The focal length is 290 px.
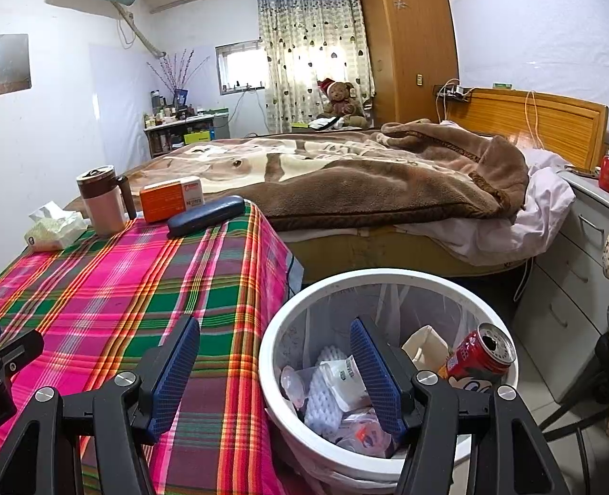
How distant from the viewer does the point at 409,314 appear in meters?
0.340

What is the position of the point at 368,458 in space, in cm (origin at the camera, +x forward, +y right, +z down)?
(14.9, 4.5, 13.3)

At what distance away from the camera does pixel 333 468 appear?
151 mm

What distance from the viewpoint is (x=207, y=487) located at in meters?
0.133

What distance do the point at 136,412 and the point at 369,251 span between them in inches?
28.31

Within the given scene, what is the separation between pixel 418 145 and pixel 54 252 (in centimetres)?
144.2

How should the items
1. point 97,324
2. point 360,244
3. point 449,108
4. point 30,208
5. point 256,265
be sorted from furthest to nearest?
point 449,108 → point 30,208 → point 360,244 → point 256,265 → point 97,324

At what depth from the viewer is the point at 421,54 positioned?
1670 millimetres

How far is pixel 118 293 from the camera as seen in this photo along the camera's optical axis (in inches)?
12.80

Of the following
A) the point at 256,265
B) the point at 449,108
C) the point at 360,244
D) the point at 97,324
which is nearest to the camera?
the point at 97,324

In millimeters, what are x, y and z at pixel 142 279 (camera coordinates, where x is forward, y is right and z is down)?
(353, -218, 44)

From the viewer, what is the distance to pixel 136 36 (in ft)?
6.144

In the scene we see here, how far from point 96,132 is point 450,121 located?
244.5 centimetres

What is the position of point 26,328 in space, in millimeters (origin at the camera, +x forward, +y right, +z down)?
(247, -367, 110)

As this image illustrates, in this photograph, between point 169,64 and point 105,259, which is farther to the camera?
point 169,64

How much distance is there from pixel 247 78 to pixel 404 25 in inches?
62.51

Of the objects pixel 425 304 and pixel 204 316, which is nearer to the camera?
pixel 204 316

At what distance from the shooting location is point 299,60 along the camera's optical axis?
7.702ft

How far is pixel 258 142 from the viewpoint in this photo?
1707mm

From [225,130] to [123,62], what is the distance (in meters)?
1.214

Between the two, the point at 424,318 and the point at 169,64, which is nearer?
the point at 424,318

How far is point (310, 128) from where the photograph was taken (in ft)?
7.868

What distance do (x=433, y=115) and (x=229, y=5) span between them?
7.130 feet
